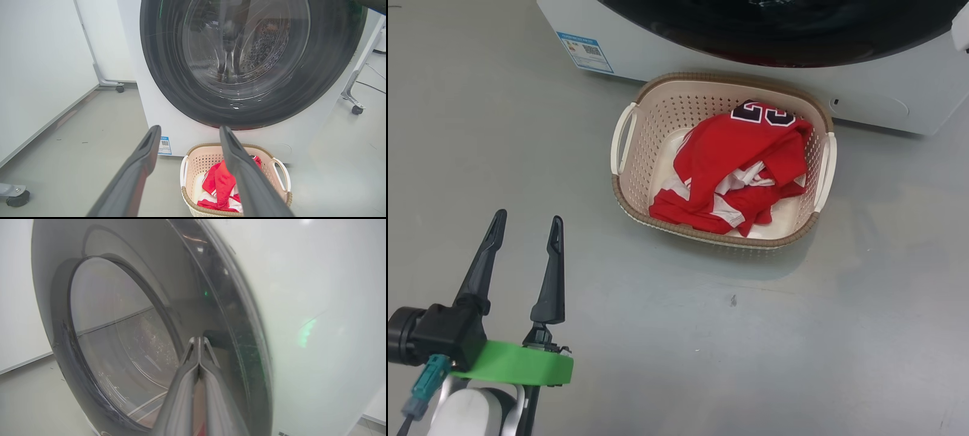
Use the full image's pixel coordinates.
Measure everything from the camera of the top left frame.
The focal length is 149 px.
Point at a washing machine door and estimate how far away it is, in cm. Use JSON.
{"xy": [169, 75], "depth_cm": 40.0}
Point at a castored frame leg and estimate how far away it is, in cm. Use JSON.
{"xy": [357, 109], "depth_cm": 85.5}
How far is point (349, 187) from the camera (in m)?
0.498
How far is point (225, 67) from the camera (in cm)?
43.1
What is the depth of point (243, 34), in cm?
37.5
